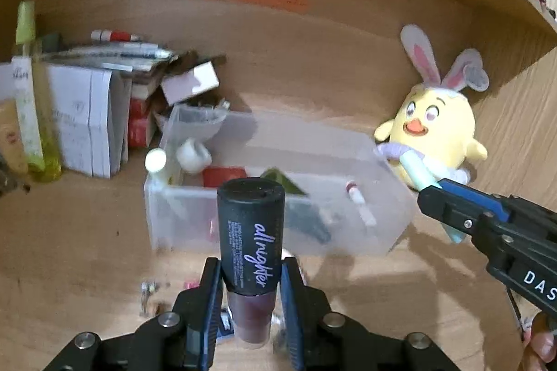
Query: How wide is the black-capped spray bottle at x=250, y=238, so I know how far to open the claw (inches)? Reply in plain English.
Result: Somewhere near 0.9in.
